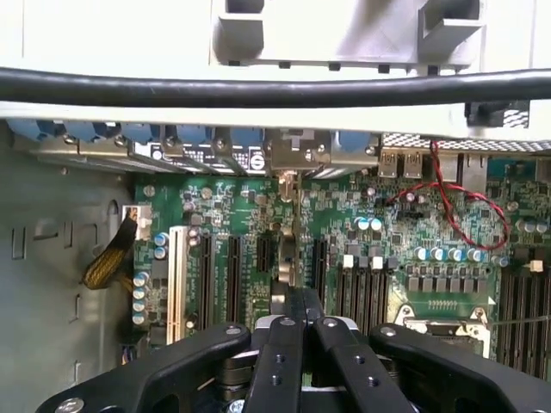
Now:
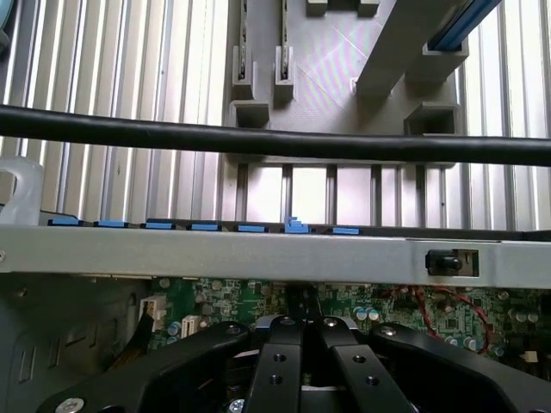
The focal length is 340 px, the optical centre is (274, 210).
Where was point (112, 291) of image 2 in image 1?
[88, 191]
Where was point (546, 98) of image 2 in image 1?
out of view
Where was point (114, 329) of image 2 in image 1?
[95, 235]
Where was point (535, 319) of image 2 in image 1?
[544, 230]
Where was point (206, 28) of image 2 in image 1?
out of view
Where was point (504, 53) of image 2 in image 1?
out of view
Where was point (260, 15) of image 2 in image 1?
out of view
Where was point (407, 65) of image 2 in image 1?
out of view
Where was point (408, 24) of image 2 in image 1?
out of view
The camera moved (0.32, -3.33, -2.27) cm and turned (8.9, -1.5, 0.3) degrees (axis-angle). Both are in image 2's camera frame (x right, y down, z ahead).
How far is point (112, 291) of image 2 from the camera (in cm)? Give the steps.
In image 1: (88, 191)
Lens distortion: small
With the camera's turn undone = (88, 191) rotated by (-8.9, 1.5, -0.3) degrees = (99, 245)
Shift in y = 245 − 291 = -46 px
Pixels from centre = 245 − 210 = 35 px
Depth = (focal length × move down − pixels from centre × move ahead) / shift = (340 × (-3.33) − 35 × (-2.27)) / (-46) = (-1132.2 − (-79.45)) / (-46) = -1052.75 / (-46) = 22.9 cm
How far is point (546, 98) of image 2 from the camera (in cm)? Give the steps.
In image 1: out of view, so can't triangulate
Depth by eye ≈ 31.1 cm
